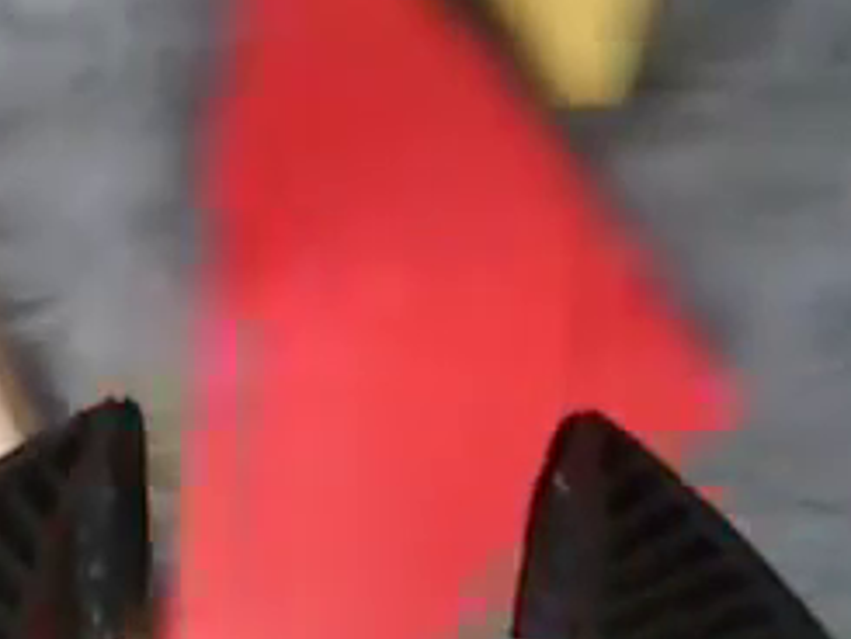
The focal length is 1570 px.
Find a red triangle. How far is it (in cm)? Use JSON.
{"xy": [425, 286], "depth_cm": 15.5}
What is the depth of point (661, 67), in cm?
14.6
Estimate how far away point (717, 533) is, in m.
0.110
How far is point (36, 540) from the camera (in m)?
0.109
